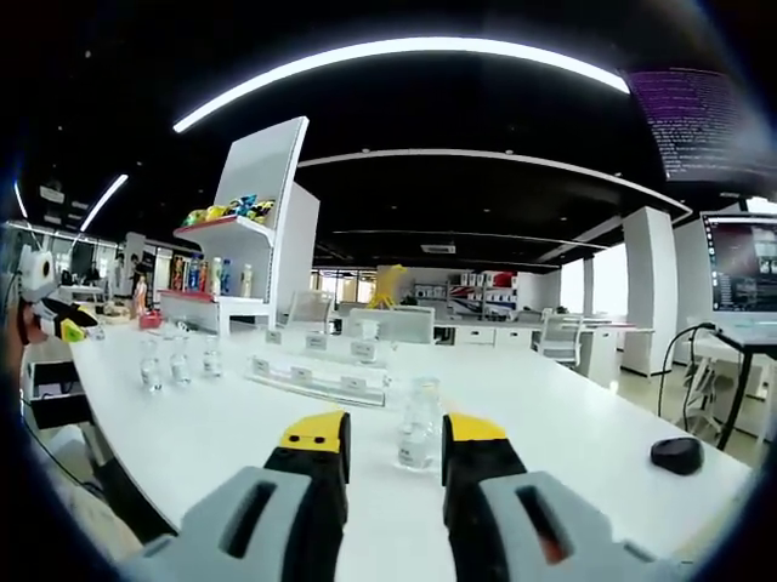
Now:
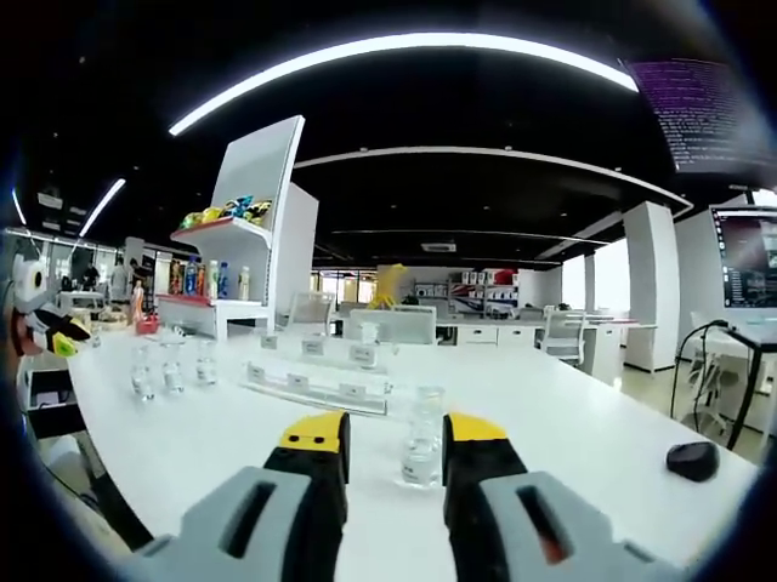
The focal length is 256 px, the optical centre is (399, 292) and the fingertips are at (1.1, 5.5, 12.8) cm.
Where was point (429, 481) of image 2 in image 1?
[424, 465]
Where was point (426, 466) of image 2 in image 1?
[422, 449]
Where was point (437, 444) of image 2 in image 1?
[433, 431]
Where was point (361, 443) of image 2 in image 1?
[361, 431]
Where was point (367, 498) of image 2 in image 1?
[366, 481]
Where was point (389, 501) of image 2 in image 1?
[386, 483]
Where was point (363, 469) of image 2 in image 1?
[363, 455]
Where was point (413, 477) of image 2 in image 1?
[409, 459]
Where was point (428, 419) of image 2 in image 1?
[423, 404]
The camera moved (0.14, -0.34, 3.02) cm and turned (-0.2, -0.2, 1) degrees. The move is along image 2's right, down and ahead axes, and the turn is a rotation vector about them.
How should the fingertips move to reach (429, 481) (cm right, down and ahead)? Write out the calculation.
Match in image 1: (424, 465)
Lens distortion: too large to triangulate
Depth ≈ 21.6 cm
Right of the camera ≈ 3.2 cm
Down from the camera ≈ 20.3 cm
From the fingertips = (right, down, depth) - fingertips = (3.2, 20.3, 21.6) - (1.1, 5.5, 12.8) = (2.1, 14.8, 8.8) cm
Between the fingers? no
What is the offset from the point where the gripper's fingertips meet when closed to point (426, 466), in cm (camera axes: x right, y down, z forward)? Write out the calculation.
Match in image 1: (422, 449)
Lens distortion: too large to triangulate
Depth ≈ 21.5 cm
Right of the camera ≈ 2.8 cm
Down from the camera ≈ 17.7 cm
From the fingertips = (right, down, depth) - fingertips = (2.8, 17.7, 21.5) - (1.1, 5.5, 12.8) = (1.7, 12.2, 8.7) cm
Between the fingers? no
